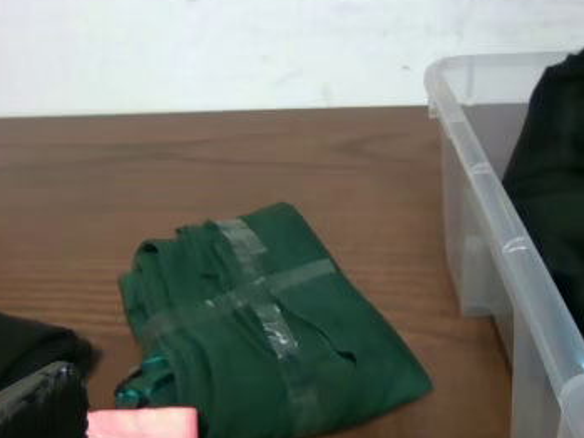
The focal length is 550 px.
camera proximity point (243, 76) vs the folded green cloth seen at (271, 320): The folded green cloth seen at (271, 320).
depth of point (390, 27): 544 mm.
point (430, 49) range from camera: 549 mm.
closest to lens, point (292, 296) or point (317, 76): Point (292, 296).
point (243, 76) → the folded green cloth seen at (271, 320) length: 384 mm.
